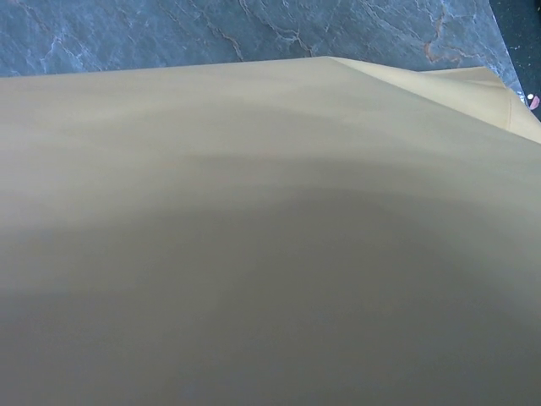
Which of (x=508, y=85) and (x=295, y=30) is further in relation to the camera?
(x=295, y=30)

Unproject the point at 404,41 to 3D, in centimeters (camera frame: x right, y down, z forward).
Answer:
(9.0, -11.3, 22.8)

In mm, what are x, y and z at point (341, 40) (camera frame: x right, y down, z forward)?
(49, -121, 243)

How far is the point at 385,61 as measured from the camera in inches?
9.37

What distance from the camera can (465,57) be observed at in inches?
8.60

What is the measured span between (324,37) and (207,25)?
0.103 meters

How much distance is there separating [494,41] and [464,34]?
1.9 centimetres

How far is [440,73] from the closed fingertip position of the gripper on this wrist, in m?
0.175

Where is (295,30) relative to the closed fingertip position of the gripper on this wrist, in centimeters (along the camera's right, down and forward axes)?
(1.7, -15.2, 10.4)

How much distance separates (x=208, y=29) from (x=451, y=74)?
196 mm

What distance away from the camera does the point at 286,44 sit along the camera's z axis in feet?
0.854

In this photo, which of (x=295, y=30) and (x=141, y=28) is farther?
(x=141, y=28)

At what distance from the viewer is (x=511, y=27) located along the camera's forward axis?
8.00 inches

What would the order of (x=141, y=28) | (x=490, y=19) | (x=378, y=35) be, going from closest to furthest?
(x=490, y=19) < (x=378, y=35) < (x=141, y=28)

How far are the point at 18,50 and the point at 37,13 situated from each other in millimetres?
64

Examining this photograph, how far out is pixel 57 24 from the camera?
342 millimetres

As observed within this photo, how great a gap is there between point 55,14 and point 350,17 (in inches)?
12.03

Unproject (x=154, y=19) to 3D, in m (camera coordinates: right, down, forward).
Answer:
(-0.109, -0.167, 0.296)

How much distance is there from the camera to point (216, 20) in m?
0.274

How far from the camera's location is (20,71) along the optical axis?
1.296ft

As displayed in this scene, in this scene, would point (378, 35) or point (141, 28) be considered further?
point (141, 28)

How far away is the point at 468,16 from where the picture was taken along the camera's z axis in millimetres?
208

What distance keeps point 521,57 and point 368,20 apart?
101mm

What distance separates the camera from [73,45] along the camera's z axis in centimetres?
34.6

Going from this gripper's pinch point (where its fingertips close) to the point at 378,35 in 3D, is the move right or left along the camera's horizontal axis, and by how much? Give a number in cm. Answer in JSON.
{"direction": "right", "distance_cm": 7.5}

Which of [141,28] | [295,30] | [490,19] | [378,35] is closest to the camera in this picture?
[490,19]
